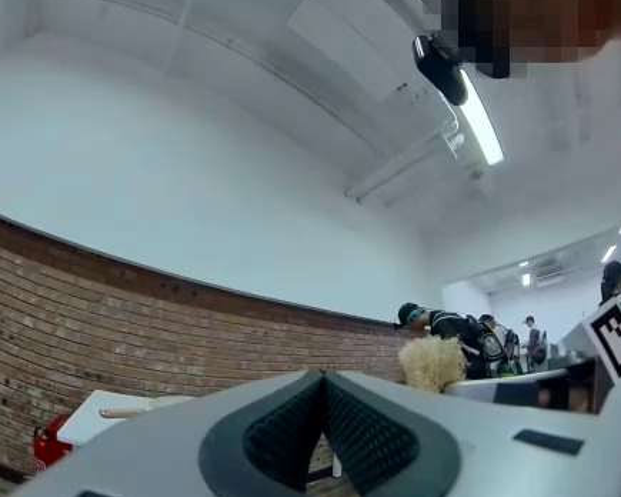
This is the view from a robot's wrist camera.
(1) Where along the depth axis is the point at (150, 306), counting from the camera? Measure in centimeters.
Solution: approximately 111 centimeters
(2) Checking: how far is the point at (154, 349) from my camera right now? Measure in centimeters.
Solution: approximately 104 centimeters
(3) How far is the point at (144, 282) located from the point at (270, 249)? Measure in centimeters.
Solution: approximately 90 centimeters
(4) Taking depth into account, what's the distance between the point at (304, 197) and the point at (150, 306)? Measure in centimeters.
Solution: approximately 158 centimeters
(5) distance camera the point at (473, 303)
Measure in centimeters.
Solution: approximately 367 centimeters
(6) Pick the nearer of the point at (144, 282) and the point at (270, 249).
Solution: the point at (144, 282)
(7) What depth would a depth sensor at the camera report for the point at (337, 163)? Measure in centimeters.
Solution: approximately 266 centimeters
